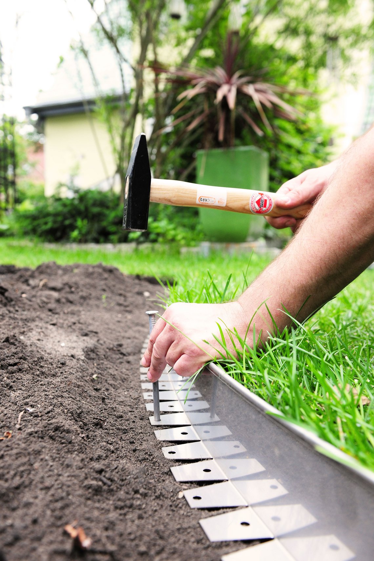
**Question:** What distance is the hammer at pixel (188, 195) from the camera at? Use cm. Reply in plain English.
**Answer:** The hammer at pixel (188, 195) has a depth from the camera of 73.0 centimeters.

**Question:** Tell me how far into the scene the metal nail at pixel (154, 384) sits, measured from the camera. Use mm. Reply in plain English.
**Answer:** The z-distance from the camera to the metal nail at pixel (154, 384) is 639 millimeters.

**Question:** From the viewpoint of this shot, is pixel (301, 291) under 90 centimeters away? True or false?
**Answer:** True.

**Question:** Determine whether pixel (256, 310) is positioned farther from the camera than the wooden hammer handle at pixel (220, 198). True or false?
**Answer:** False.

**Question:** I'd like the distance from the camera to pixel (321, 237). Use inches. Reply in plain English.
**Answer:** Pixel (321, 237) sits 22.4 inches from the camera.

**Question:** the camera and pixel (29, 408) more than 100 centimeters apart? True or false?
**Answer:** False.

